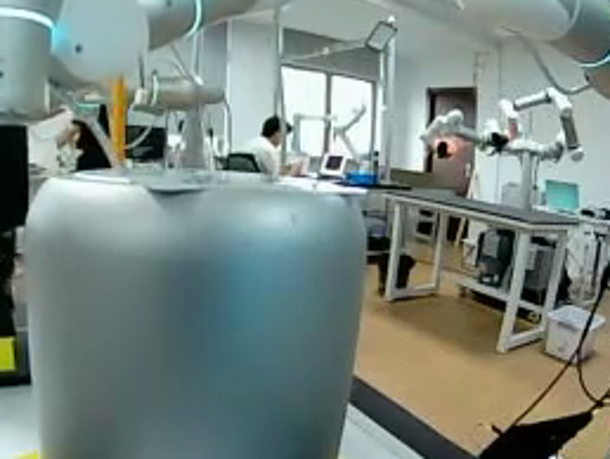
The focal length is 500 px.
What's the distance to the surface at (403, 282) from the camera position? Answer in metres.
3.651 m

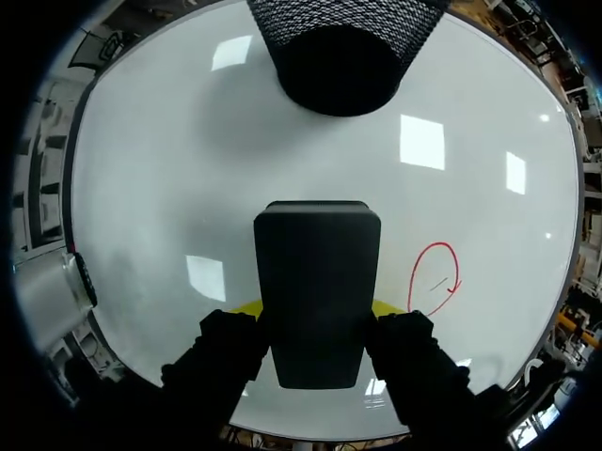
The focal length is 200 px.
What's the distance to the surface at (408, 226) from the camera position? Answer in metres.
0.115 m

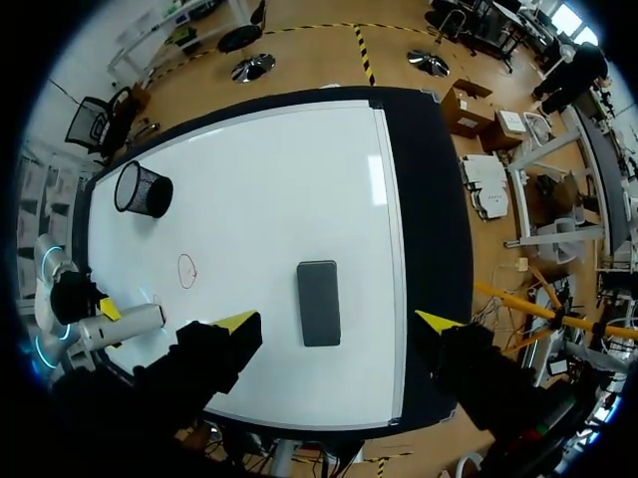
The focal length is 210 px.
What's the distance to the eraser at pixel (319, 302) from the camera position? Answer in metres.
0.251 m

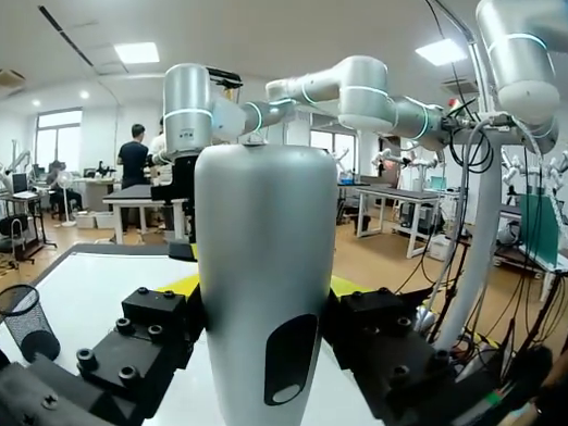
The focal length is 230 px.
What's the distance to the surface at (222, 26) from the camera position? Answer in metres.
1.916 m

